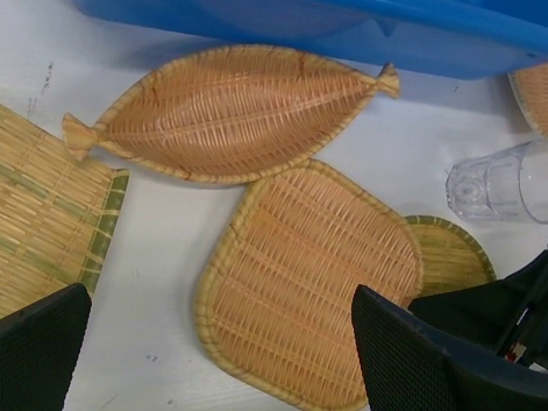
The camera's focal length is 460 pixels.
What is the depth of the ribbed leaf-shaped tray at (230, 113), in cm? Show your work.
Real size ~ 11.1 cm
Opposite edges: (230, 47), (230, 184)
Apparent size = 184 - 47 = 137 px
Depth = focal length * real size / apparent size = 460 * 11.1 / 137 = 37.3 cm
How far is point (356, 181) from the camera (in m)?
0.449
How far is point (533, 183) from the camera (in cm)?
43.4
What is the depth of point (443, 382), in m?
0.082
